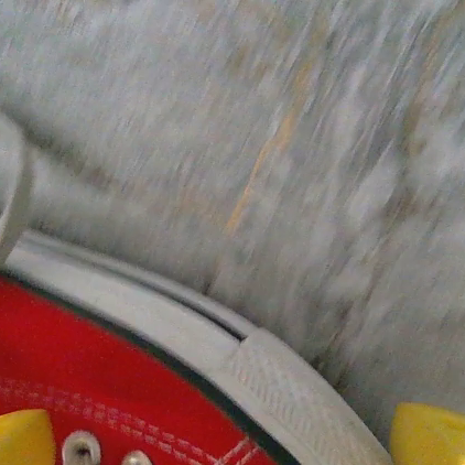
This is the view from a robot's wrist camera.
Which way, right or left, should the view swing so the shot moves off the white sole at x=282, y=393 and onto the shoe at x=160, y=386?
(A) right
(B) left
(B)
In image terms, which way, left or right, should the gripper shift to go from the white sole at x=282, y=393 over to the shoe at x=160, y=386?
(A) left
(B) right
(A)
